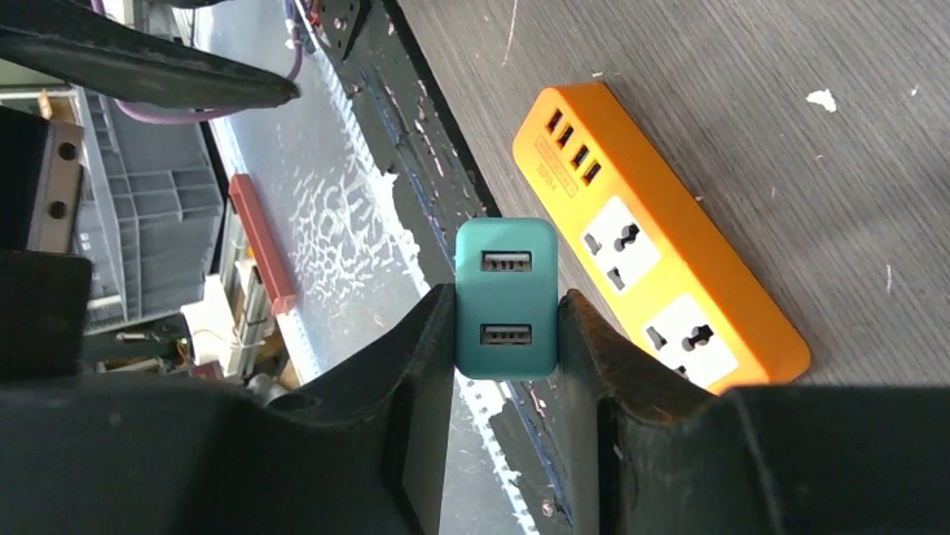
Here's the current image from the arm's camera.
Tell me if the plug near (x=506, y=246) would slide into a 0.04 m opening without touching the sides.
Yes
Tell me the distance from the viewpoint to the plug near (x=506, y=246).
Approximately 0.14 m
